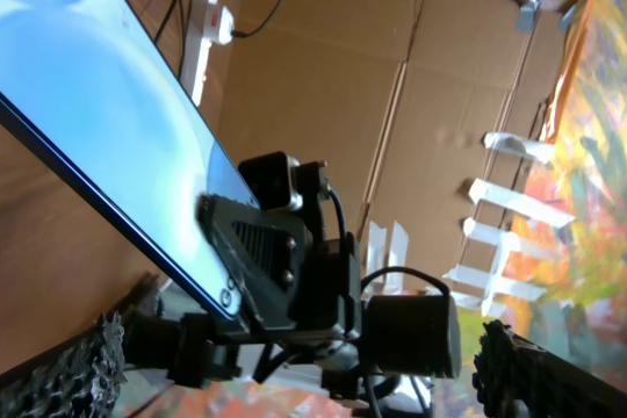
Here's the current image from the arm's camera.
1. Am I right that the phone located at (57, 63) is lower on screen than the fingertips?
no
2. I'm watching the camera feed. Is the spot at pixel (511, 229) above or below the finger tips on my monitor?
above
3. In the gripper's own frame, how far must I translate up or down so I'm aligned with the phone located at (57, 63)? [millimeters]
62 millimeters up
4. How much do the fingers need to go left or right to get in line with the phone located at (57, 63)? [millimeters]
74 millimeters left
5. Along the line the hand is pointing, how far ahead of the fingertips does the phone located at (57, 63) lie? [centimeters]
5.0 centimeters
